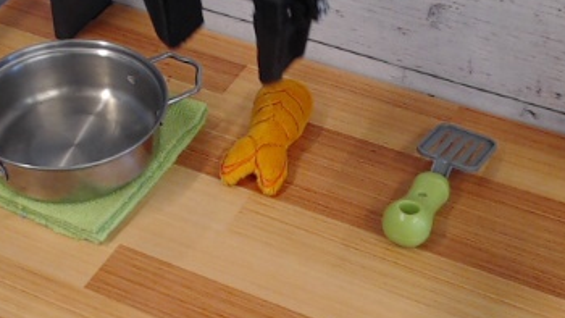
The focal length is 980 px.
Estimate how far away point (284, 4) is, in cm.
40.6
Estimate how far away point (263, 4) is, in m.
0.409
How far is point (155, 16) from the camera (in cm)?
45.4
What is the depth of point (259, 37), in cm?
42.4
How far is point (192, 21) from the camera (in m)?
0.473
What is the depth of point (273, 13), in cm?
40.9
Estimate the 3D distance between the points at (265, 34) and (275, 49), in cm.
0.8
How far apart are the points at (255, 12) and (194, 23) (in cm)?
6.9
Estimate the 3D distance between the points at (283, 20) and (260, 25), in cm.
1.2
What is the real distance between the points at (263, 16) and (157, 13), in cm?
6.3
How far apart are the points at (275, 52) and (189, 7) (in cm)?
6.5
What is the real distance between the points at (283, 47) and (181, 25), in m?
0.067
